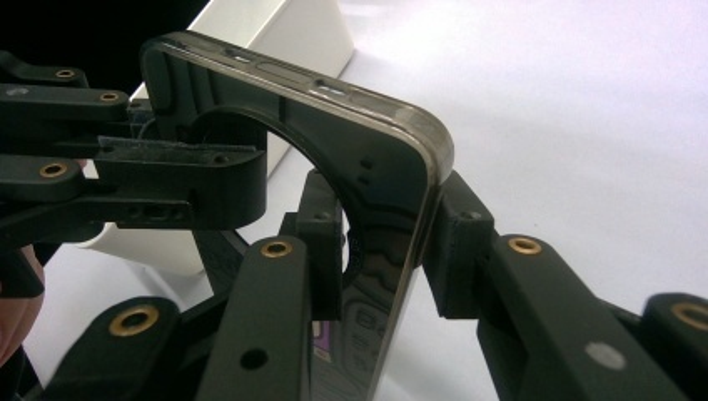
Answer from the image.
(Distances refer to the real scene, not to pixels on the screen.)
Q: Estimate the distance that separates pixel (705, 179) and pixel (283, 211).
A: About 26.8 centimetres
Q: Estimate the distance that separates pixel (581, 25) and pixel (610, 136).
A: About 10.1 centimetres
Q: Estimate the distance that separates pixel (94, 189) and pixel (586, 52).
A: About 30.0 centimetres
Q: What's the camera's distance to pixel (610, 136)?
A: About 22.1 centimetres
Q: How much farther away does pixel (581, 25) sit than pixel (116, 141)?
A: About 18.3 centimetres
